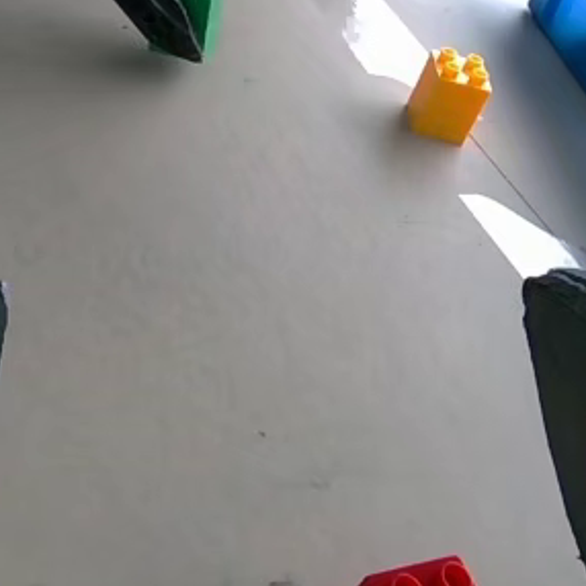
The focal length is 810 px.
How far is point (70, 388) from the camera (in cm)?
27.0
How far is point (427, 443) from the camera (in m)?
0.285
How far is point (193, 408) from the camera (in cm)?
27.5
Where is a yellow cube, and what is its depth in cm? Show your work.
Pixel: (453, 89)
Opposite edges: (432, 135), (469, 56)
Apparent size = √((469 − 432)² + (135 − 56)²) = 87 px
True size ≈ 4.7 cm
Depth = focal length × true size / apparent size = 810 × 4.7 / 87 = 43.8 cm
